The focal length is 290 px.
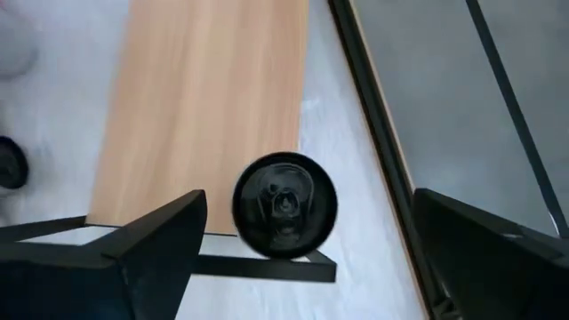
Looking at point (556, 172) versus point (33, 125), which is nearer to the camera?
point (33, 125)

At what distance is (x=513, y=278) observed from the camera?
6.6 cm

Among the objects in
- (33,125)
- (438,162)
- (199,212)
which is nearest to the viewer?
(199,212)

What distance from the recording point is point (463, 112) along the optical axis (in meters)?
1.406

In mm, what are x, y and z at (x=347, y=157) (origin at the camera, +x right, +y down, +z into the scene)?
(83, -4, 370)

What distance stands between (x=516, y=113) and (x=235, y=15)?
5.530 feet

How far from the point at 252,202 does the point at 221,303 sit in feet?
0.738

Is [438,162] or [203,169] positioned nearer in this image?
[203,169]

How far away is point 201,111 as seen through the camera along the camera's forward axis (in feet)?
0.991

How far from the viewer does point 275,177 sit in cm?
15.0

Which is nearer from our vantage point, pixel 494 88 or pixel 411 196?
pixel 411 196

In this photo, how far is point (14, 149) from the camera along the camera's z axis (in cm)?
29.1

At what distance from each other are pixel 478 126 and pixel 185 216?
165.8 cm

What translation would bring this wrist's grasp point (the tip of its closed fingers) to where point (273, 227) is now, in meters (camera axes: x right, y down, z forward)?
(-0.015, 0.015, 0.036)

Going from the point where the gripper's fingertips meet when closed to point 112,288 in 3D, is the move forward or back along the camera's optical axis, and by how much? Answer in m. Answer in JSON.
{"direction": "back", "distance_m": 0.051}

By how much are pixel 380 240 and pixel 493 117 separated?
1.456 m

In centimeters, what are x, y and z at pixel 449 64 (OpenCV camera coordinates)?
(84.1, -48.7, 144.5)

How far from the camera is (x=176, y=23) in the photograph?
1.033 ft

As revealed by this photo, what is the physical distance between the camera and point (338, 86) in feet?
1.269

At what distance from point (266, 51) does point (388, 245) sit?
0.277 m

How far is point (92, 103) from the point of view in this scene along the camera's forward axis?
0.331 meters

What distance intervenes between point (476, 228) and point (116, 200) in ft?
0.952

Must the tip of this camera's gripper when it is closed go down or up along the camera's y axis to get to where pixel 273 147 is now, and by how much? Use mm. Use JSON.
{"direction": "up", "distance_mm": 33}

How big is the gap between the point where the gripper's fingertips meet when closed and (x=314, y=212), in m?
0.040

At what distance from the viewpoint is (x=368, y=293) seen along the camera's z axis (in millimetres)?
345

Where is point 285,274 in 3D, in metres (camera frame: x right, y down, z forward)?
(0.002, 0.064, 0.162)

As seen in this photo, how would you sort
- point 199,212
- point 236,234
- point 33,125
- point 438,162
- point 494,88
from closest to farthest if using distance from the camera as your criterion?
point 199,212 < point 236,234 < point 33,125 < point 438,162 < point 494,88
